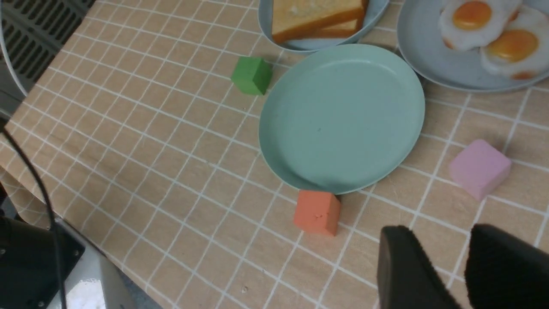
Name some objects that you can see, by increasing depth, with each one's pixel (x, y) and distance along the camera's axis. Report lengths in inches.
- pink cube: [480, 168], 13.2 in
- orange cube: [316, 212], 14.8 in
- fried egg: [521, 51], 15.2 in
- fried egg: [464, 25], 16.3 in
- gray plate: [420, 44], 17.4 in
- mint green plate: [343, 118], 17.5 in
- toast slice: [345, 30], 18.6 in
- green cube: [251, 75], 19.0 in

